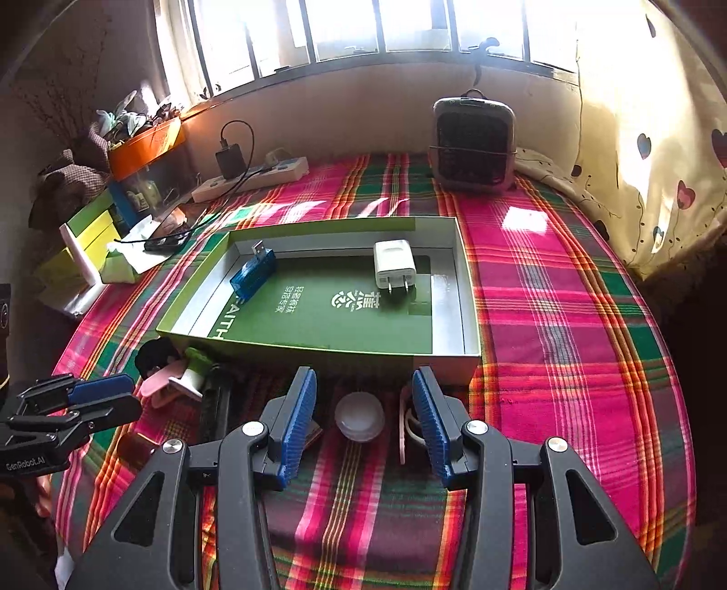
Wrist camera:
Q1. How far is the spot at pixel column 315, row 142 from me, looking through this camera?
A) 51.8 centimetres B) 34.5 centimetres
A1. A)

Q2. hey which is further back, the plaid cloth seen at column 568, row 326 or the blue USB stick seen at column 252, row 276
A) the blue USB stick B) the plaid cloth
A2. A)

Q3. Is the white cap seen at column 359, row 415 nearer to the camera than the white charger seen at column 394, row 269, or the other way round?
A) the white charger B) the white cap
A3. B)

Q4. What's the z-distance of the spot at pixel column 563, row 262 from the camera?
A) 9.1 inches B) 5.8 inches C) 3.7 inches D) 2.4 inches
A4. A)

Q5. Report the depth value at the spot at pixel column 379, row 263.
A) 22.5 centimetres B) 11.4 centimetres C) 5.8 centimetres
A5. A)

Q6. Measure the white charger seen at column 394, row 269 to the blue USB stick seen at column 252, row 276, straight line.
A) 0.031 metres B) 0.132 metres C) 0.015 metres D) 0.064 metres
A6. B)

